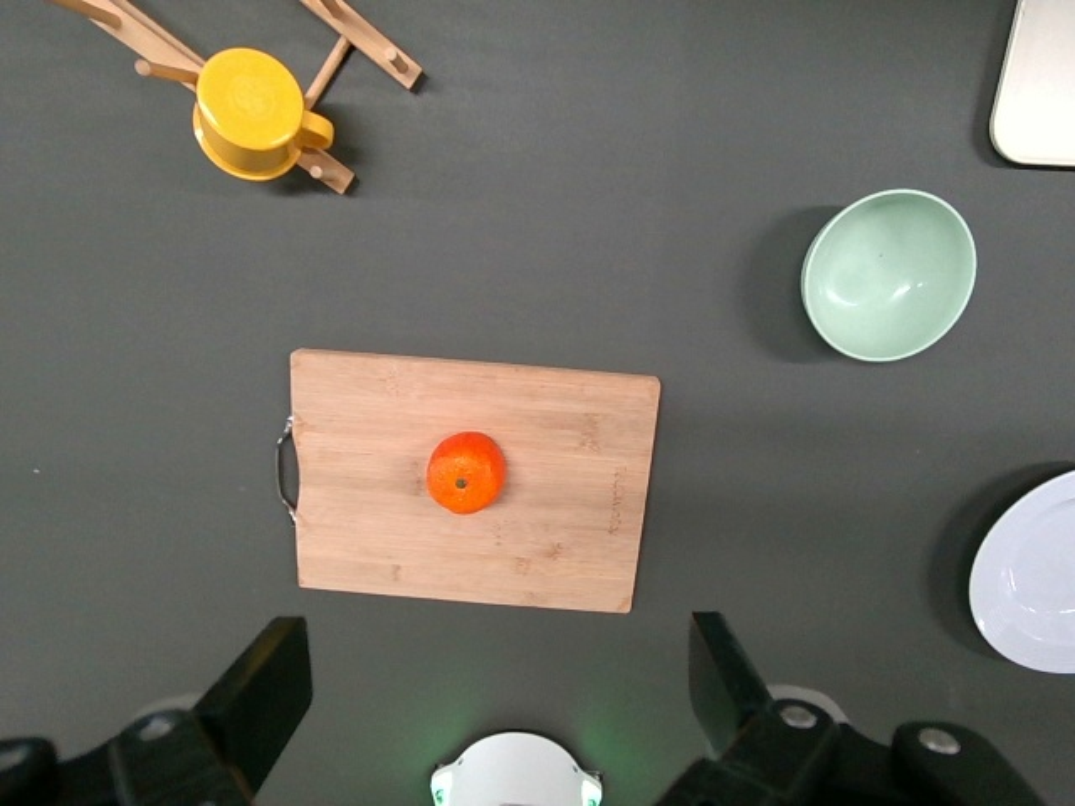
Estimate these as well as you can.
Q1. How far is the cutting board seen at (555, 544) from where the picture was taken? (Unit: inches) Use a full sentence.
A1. From the viewpoint of this photo, the cutting board seen at (555, 544) is 24.6 inches away.

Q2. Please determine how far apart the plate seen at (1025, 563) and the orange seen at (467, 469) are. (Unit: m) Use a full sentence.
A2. A string stretched from the plate seen at (1025, 563) to the orange seen at (467, 469) would measure 0.542 meters.

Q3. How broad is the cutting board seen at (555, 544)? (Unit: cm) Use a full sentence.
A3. The physical width of the cutting board seen at (555, 544) comes out to 32.5 centimeters.

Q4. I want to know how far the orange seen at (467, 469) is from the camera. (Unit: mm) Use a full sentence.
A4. The range from the camera to the orange seen at (467, 469) is 546 millimeters.

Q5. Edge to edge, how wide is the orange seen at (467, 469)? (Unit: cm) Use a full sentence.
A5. The width of the orange seen at (467, 469) is 6.6 centimeters.

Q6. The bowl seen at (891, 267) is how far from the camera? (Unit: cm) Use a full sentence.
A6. Along the camera's viewing axis, the bowl seen at (891, 267) is 55.2 centimeters out.

